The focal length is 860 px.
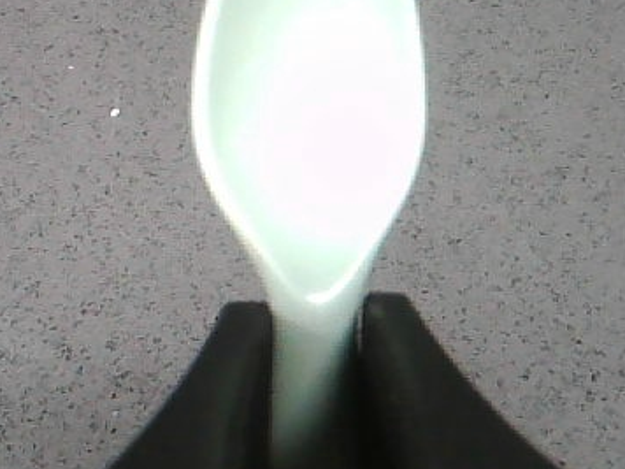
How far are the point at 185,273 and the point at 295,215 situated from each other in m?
0.313

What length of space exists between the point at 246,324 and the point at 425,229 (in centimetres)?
34.9

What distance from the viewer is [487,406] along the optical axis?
0.090m

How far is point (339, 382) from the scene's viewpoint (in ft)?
0.397

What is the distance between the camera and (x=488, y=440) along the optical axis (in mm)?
85

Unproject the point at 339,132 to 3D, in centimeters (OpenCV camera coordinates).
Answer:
(0.4, -1.5, 12.4)

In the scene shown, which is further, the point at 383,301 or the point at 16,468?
the point at 16,468

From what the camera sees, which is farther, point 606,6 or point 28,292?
point 606,6

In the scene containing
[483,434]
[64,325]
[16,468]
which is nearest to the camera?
[483,434]

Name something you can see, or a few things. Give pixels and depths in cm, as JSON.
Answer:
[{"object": "spoon", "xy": [311, 106], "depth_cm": 12.2}]

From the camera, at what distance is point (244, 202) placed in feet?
0.391

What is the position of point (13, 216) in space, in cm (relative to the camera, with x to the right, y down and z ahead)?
(-14.8, -0.9, 43.2)

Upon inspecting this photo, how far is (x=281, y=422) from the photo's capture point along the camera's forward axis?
0.392ft

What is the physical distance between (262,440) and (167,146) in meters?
0.363

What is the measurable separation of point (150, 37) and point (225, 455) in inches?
17.04

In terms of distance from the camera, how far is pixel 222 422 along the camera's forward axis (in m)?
0.087

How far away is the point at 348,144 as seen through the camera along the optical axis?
0.124 metres

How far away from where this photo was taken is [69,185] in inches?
17.40
